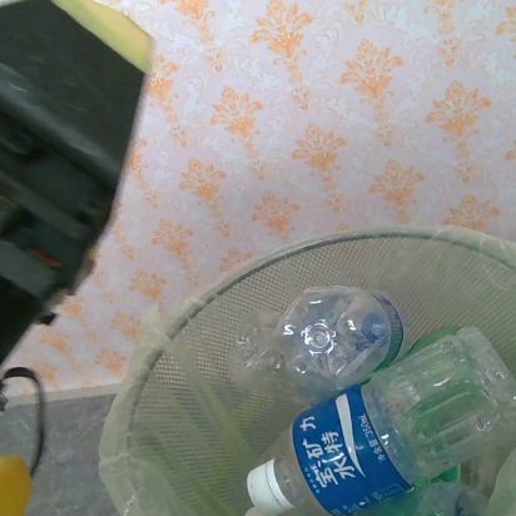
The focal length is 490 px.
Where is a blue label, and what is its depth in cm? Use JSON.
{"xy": [371, 457], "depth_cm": 25.0}
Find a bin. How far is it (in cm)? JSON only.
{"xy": [183, 457], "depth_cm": 33.8}
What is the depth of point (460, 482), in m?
0.249
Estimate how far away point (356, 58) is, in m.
0.465
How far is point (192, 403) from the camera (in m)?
0.360
